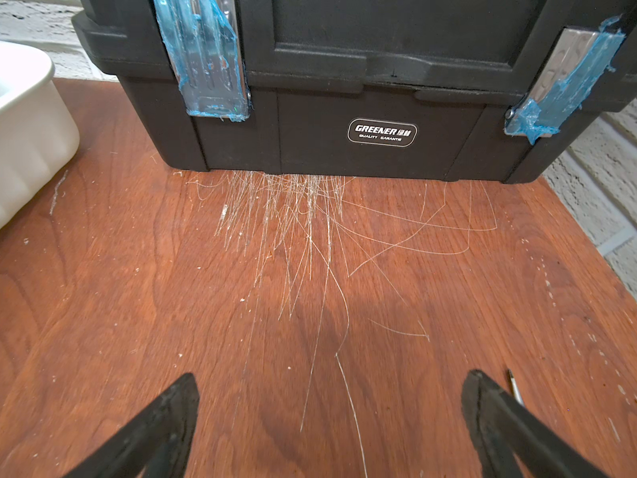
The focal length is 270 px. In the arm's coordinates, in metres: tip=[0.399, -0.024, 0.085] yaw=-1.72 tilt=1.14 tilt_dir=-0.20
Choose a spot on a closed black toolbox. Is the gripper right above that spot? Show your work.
Closed black toolbox: pixel (378, 83)
Where the gripper would land: (320, 415)
Gap right in the image ≈ 0.026 m
Gap up in the image ≈ 0.171 m
Image right, in the arm's axes = (cos(yaw), sin(yaw)) = (cos(-1.72), sin(-1.72)) = (-0.149, -0.989)
Image up, in the arm's axes = (-sin(yaw), cos(yaw)) = (0.989, -0.149)
Move = gap right × image right + gap up × image up = 0.026 × (-0.149, -0.989) + 0.171 × (0.989, -0.149) = (0.165, -0.051) m
Target = tip + move = (0.399, -0.024) + (0.165, -0.051) = (0.564, -0.075) m
Distance to move = √(0.165² + (-0.051)²) = 0.173 m
Lined up (within 0.02 m)? 0.173 ≥ 0.02, so no
